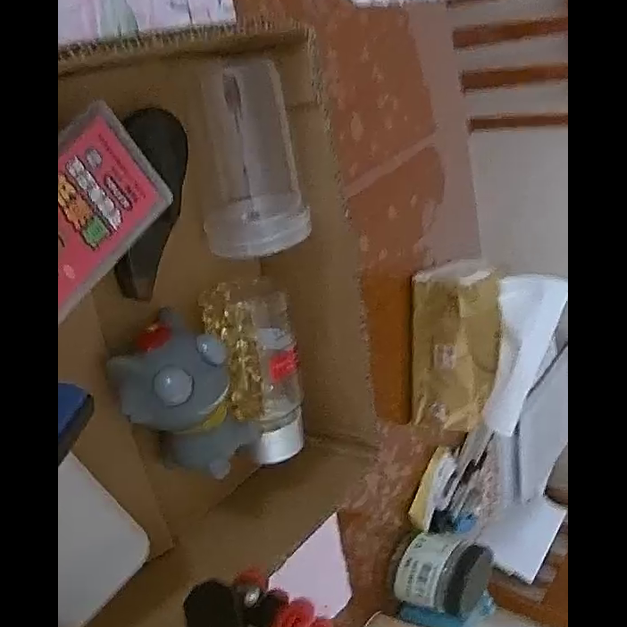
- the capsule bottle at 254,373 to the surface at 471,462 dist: 423 mm
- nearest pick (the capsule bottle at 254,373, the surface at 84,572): The surface at 84,572
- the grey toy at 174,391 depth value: 280 mm
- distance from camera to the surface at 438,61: 553 mm
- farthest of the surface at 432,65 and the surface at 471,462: The surface at 471,462
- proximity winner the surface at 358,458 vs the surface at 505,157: The surface at 358,458
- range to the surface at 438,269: 560 mm
